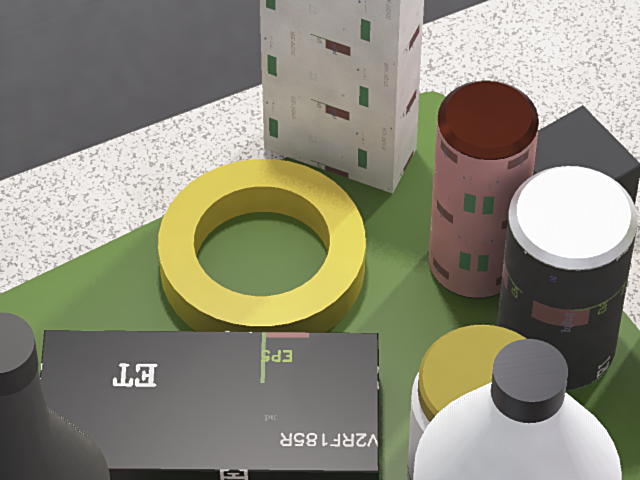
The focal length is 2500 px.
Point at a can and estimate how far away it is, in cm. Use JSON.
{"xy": [478, 182], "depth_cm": 130.6}
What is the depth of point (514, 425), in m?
1.003
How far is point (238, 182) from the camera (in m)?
1.414
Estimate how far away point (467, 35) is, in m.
1.510
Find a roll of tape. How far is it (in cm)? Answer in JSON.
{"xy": [252, 195], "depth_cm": 141.8}
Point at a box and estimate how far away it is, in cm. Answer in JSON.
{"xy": [220, 402], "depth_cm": 131.1}
